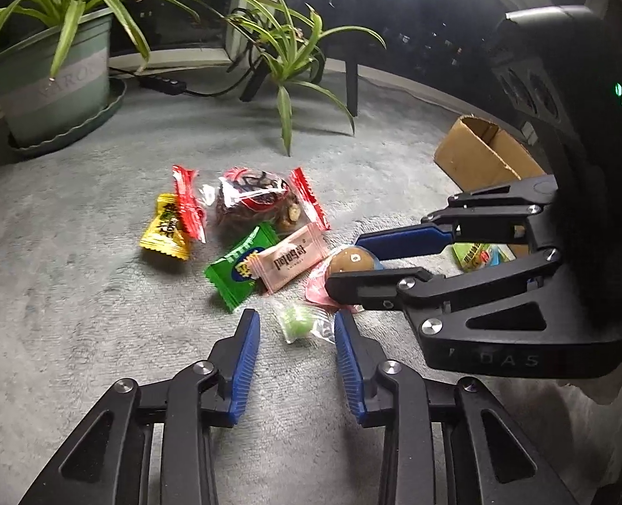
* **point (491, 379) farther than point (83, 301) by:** 0.037 metres
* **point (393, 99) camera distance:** 0.374 metres
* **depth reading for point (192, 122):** 0.209 metres
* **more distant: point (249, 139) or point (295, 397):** point (249, 139)
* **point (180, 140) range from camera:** 0.191 metres
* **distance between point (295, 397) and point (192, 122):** 0.232 metres
